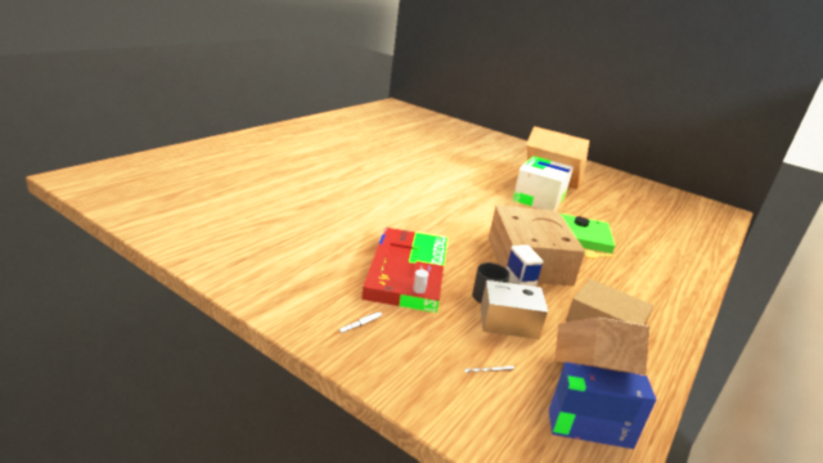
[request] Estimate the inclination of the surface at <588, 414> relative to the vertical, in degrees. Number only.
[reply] 0
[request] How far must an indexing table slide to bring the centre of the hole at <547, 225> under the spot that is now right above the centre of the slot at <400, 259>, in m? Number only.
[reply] 0.249
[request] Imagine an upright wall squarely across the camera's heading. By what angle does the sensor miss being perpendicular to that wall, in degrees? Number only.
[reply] 62
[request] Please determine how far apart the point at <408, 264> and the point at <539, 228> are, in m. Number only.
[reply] 0.228
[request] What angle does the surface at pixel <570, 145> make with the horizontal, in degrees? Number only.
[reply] 44
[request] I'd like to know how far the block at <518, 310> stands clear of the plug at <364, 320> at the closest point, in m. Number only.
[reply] 0.134
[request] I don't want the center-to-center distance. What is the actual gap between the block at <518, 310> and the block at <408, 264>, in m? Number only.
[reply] 0.059
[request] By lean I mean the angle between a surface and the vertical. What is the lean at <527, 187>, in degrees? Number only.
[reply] 0
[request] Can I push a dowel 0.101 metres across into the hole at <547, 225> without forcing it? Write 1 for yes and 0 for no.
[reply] 0
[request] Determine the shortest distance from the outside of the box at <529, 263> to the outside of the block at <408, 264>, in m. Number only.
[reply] 0.092
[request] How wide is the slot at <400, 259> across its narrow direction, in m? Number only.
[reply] 0.045
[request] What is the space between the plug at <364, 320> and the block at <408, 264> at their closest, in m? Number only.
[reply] 0.031
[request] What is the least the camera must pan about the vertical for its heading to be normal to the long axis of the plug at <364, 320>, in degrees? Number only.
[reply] 41
